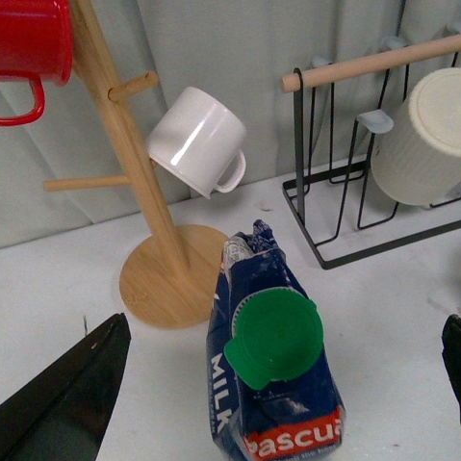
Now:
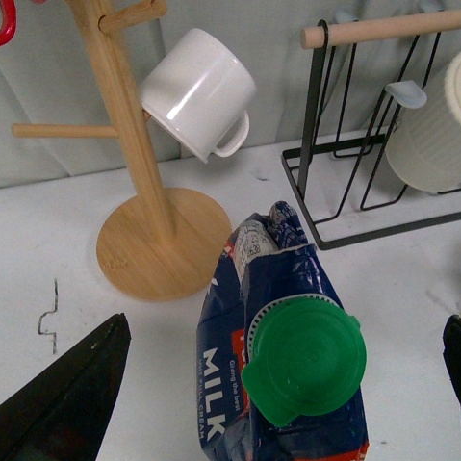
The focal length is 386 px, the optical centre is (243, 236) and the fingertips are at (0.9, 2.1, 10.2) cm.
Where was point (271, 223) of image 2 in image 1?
[251, 238]
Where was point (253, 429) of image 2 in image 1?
[241, 399]
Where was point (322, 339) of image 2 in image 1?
[287, 319]
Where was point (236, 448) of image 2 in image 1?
[236, 427]
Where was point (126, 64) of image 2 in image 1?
[133, 123]
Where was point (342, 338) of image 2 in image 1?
[302, 317]
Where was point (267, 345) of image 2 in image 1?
[242, 327]
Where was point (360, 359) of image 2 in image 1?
[319, 332]
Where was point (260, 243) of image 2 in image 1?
[239, 253]
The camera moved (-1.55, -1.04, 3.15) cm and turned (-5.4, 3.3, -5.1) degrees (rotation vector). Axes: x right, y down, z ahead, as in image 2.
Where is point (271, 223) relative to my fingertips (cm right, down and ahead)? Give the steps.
Match in image 1: (251, 238)
Lens distortion: small
With the camera's turn undone = (251, 238) rotated by (5.4, -3.3, 5.1) degrees = (230, 201)
Parallax in x = 230 − 271 = -41 px
Pixels from centre = 230 − 243 = -13 px
Depth = (focal length × move right − pixels from centre × move ahead) ÷ parallax = (386 × (-1.55) − (-13) × 3.15) ÷ (-41) = (-598.3 − (-40.95)) ÷ (-41) = -557.35 ÷ (-41) = 13.6 cm
Right of the camera = (x − centre x) × depth ÷ focal length = (271 − 243) × 13.6 ÷ 386 = 1.0 cm
Down from the camera = (y − centre y) × depth ÷ focal length = (223 − 236) × 13.6 ÷ 386 = -0.5 cm
From the fingertips = (right, down, depth) − fingertips = (1.0, -0.5, 13.6) − (0.9, 2.1, 10.2) = (0.1, -2.6, 3.4) cm
If I closed now, would that point be between the fingertips? no
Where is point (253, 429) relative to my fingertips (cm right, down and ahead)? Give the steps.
Match in image 1: (241, 399)
Lens distortion: small
With the camera's turn undone = (241, 399) rotated by (5.4, -3.3, 5.1) degrees = (207, 356)
Parallax in y = 356 − 429 = -73 px
Pixels from centre = 356 − 236 = 120 px
Depth = (focal length × move down − pixels from centre × move ahead) ÷ parallax = (386 × (-1.04) − 120 × 3.15) ÷ (-73) = (-401.44 − 378) ÷ (-73) = -779.44 ÷ (-73) = 10.7 cm
Right of the camera = (x − centre x) × depth ÷ focal length = (253 − 243) × 10.7 ÷ 386 = 0.3 cm
Down from the camera = (y − centre y) × depth ÷ focal length = (429 − 236) × 10.7 ÷ 386 = 5.3 cm
From the fingertips = (right, down, depth) − fingertips = (0.3, 5.3, 10.7) − (0.9, 2.1, 10.2) = (-0.6, 3.2, 0.5) cm
If I closed now, would that point be between the fingertips? no
